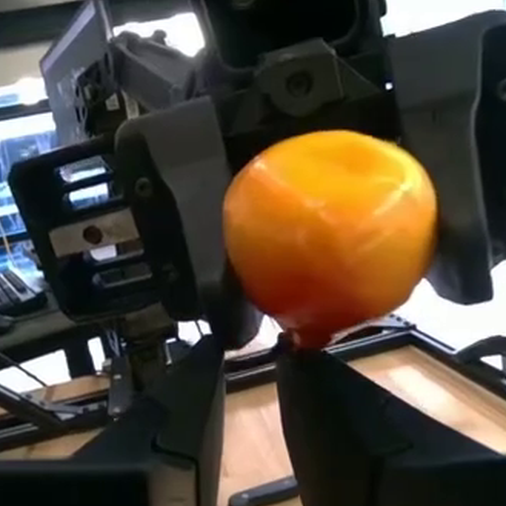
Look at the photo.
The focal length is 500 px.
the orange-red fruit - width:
2.9 centimeters.
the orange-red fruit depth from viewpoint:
6.3 centimeters.
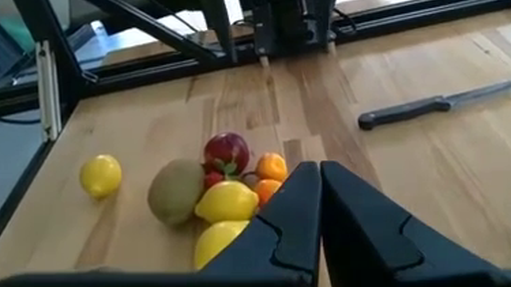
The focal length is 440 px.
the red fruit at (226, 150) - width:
4.6 centimeters.
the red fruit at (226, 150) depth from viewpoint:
45.5 centimeters.
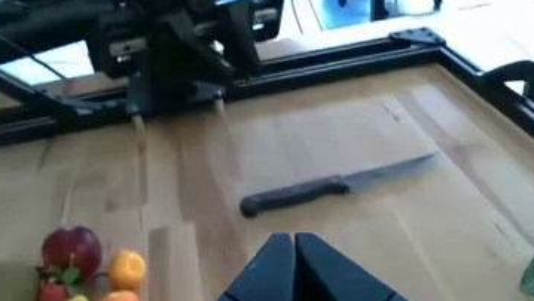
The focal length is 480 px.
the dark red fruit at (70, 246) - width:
4.7 centimeters.
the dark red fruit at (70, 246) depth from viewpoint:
39.1 centimeters.
